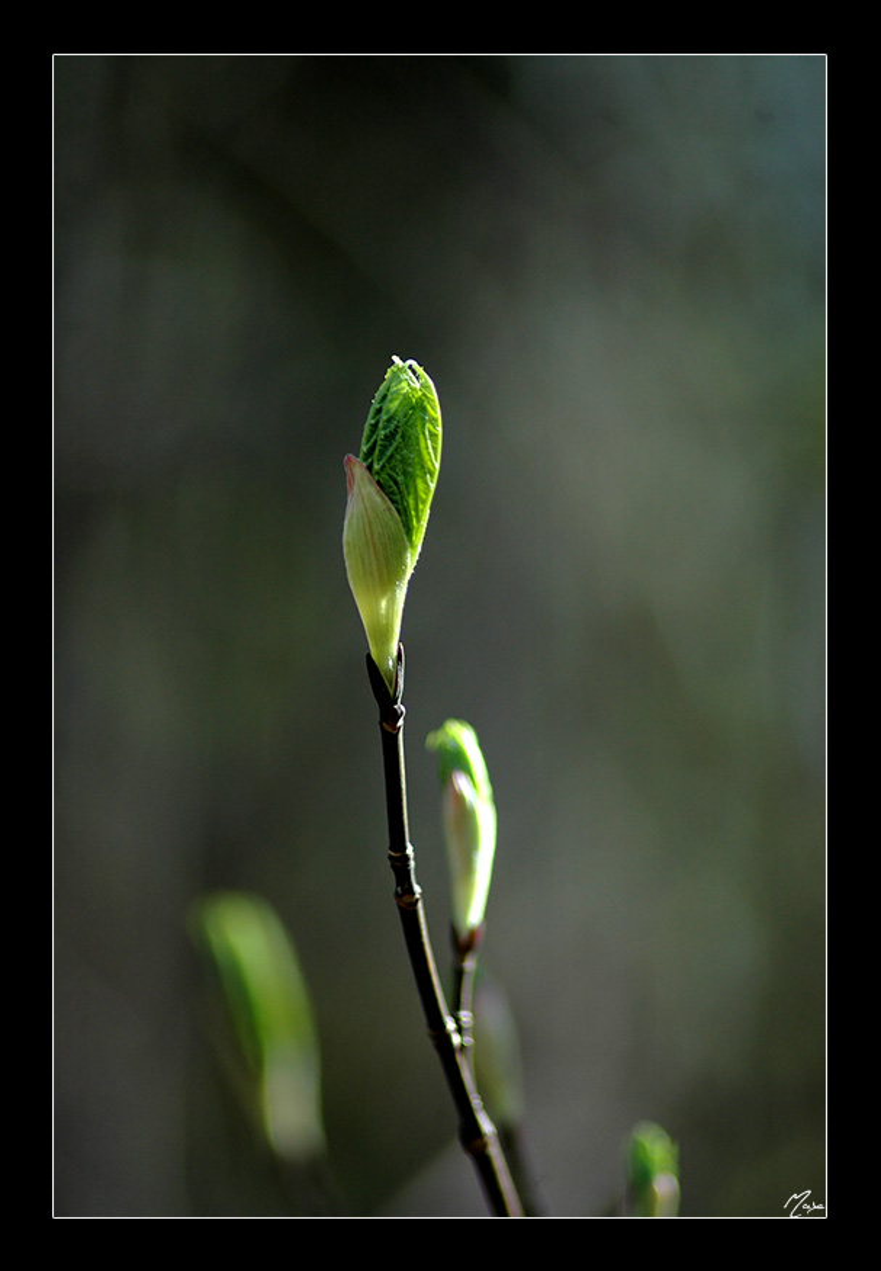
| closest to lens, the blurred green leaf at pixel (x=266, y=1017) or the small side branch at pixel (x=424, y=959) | the small side branch |
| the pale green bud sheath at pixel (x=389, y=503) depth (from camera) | 14.3 centimeters |
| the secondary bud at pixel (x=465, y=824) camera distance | 16.2 centimeters |
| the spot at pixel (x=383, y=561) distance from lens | 14.5 centimeters |
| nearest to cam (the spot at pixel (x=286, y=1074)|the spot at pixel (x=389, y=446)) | the spot at pixel (x=389, y=446) |
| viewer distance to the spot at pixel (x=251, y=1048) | 17.5 centimeters |
